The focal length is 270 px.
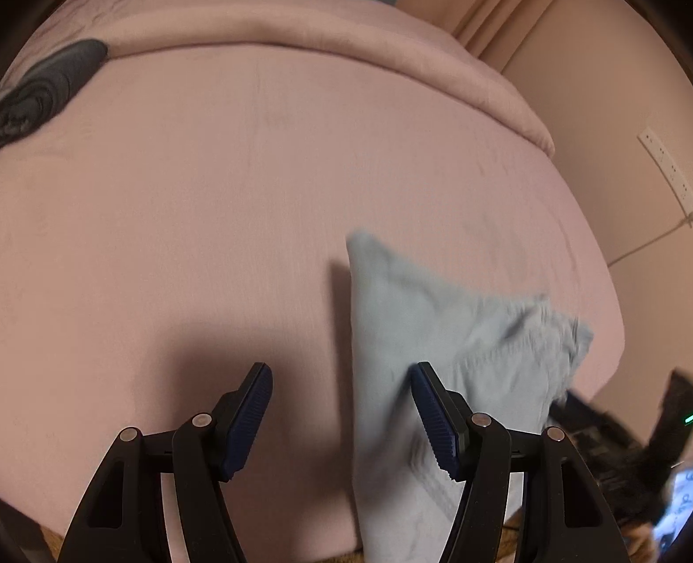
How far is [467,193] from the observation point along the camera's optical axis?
12.70 inches

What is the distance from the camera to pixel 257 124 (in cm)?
25.0

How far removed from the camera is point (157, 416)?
119mm

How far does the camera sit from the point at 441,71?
0.429 m

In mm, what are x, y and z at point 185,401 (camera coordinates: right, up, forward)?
(-97, -72, 130)

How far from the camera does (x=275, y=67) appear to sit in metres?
0.326

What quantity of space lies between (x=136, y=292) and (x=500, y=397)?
0.286 m

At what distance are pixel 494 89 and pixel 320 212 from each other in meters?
0.647

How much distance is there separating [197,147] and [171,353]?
0.640 ft

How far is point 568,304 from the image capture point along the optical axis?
0.334 m

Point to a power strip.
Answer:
(667, 165)

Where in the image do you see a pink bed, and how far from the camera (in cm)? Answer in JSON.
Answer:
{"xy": [258, 191], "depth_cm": 21.3}

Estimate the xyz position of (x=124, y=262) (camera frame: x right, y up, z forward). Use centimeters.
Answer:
(-16.3, 1.6, 14.9)

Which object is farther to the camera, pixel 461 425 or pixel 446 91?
pixel 446 91

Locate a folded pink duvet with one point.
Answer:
[346,43]

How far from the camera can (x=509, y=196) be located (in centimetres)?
37.7

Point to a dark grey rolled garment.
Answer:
(42, 98)

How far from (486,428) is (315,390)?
0.380 feet

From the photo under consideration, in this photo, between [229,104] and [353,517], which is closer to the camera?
[353,517]

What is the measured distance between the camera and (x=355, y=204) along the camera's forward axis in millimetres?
242
